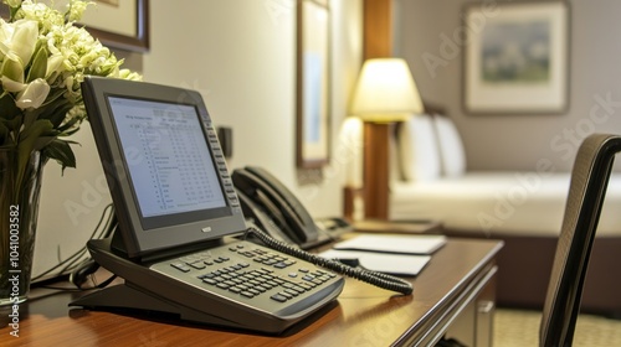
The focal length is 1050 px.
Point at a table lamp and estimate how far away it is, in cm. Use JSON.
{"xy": [378, 117], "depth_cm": 358.6}
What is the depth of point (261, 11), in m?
2.957
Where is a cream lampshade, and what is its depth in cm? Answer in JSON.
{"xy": [385, 92], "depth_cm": 357.5}
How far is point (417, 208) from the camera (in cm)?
426.6
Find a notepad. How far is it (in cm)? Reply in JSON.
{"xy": [394, 243], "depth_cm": 258.8}
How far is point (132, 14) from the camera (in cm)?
238.2
